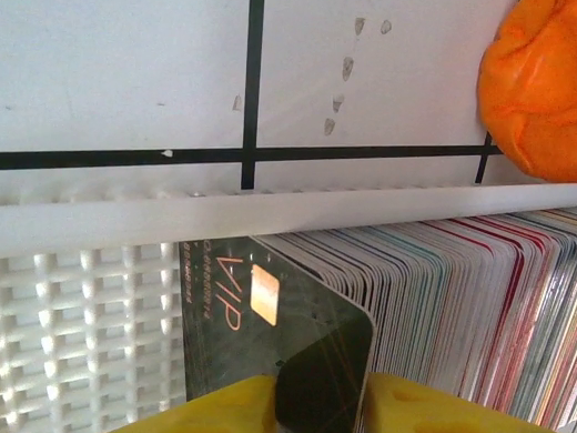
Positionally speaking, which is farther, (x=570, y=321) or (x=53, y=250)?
(x=570, y=321)

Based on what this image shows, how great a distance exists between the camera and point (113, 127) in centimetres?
10.4

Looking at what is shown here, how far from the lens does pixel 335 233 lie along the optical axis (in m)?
0.093

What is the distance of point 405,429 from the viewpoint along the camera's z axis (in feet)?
0.214

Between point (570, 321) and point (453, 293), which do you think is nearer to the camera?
point (453, 293)

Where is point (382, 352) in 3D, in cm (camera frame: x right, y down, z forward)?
(1.9, 2.8, 8.7)

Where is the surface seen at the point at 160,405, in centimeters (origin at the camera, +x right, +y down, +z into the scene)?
(-4.0, 5.9, 13.5)

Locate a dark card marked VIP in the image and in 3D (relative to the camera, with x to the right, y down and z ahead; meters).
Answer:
(233, 308), at (-0.012, 0.020, 0.094)

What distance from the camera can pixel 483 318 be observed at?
102mm

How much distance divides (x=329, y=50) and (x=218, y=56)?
3.2 centimetres

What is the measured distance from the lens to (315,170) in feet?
0.439

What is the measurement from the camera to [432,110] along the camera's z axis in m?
0.148

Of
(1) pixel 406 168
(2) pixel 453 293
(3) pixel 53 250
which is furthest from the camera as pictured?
(1) pixel 406 168

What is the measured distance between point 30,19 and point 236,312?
72mm

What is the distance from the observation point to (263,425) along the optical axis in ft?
0.228

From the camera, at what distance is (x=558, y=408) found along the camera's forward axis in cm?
14.9

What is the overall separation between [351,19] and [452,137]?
60 millimetres

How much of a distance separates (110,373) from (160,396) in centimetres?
1.8

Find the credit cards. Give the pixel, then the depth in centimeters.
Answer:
(510, 308), 10.7 centimeters
